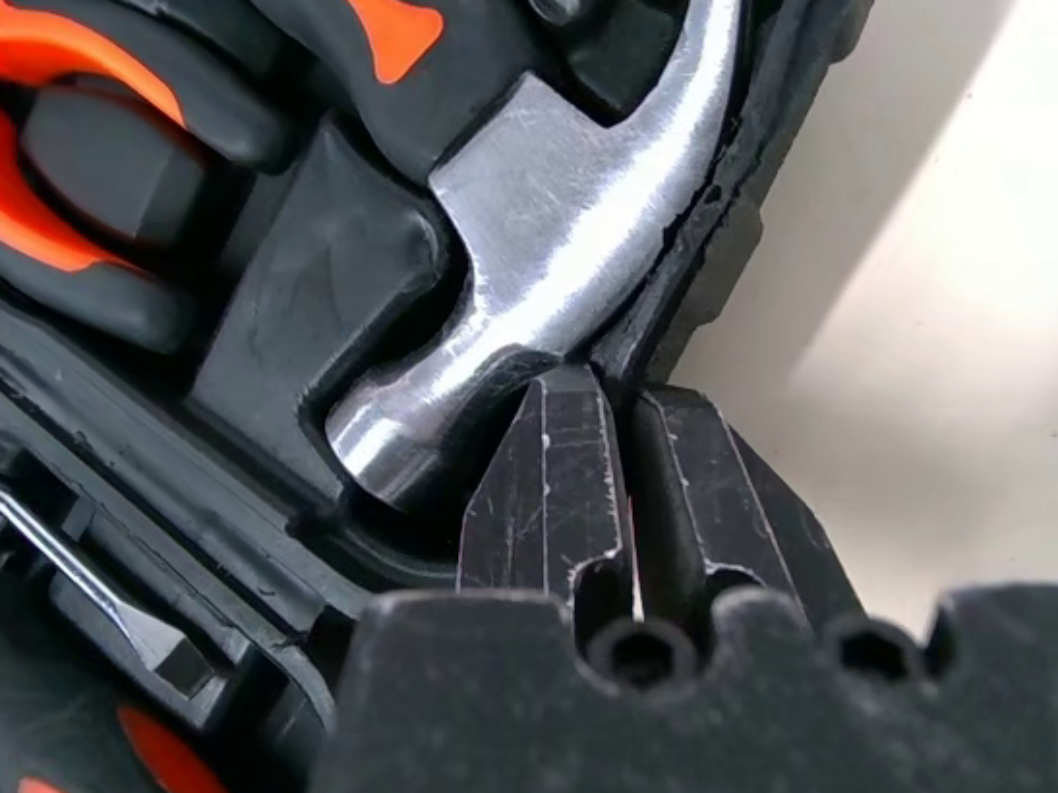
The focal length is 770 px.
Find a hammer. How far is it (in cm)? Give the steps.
Location: (559, 204)
Endpoints: (329, 444), (740, 15)
Size in pixels = √((740 − 329)² + (444 − 15)²) = 594 px
Actual size ≈ 8.4 cm
Depth = focal length × actual size / size in pixels = 770 × 8.4 / 594 = 10.9 cm
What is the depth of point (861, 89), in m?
0.133
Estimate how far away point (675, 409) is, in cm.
9.2
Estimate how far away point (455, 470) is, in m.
0.118
